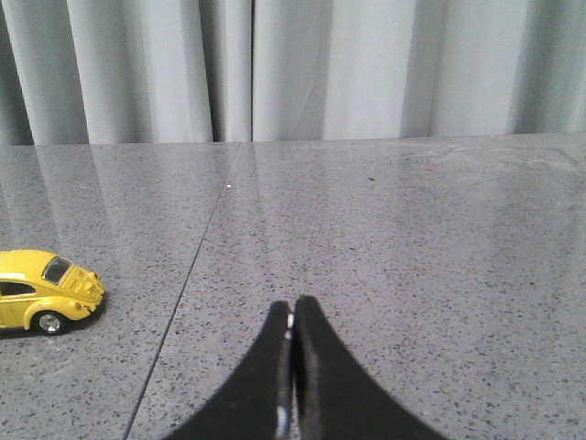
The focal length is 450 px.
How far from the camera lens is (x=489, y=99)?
67.5 centimetres

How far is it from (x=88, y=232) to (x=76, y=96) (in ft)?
1.33

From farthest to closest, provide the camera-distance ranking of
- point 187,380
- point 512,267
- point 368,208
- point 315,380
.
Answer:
1. point 368,208
2. point 512,267
3. point 187,380
4. point 315,380

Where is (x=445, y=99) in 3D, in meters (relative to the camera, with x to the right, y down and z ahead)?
(0.235, -0.166, 0.685)

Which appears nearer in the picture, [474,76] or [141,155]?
[141,155]

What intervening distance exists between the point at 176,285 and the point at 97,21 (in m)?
0.49

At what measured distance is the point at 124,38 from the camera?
2.172 ft

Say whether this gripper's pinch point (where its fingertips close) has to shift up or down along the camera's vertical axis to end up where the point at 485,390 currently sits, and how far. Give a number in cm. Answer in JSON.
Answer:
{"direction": "down", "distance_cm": 5.5}

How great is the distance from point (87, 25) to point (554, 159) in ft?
2.11

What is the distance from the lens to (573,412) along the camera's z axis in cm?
20.6

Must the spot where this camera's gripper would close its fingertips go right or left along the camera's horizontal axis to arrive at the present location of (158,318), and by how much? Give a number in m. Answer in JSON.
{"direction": "left", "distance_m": 0.084}

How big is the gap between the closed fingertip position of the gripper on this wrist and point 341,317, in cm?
16.4

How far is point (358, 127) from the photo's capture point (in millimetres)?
697

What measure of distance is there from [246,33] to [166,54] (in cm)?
11.9

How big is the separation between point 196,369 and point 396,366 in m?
0.10

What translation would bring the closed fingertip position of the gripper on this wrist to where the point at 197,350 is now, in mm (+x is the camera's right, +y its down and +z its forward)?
(-54, 46, 134)

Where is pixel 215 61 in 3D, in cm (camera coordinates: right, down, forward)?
(-10.8, -21.5, 65.9)

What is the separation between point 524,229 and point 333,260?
17.1 cm

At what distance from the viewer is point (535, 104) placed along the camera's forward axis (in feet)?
2.28

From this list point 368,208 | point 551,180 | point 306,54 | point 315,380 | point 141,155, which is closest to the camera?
point 315,380

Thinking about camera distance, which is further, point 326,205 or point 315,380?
point 326,205

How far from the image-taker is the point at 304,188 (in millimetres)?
489

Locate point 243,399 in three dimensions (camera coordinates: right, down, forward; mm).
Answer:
(-7, 30, 71)

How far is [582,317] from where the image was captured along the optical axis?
0.888ft

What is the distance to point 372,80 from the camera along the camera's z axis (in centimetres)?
66.5

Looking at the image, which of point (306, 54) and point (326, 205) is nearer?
point (326, 205)

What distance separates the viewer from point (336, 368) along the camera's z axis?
0.262 ft
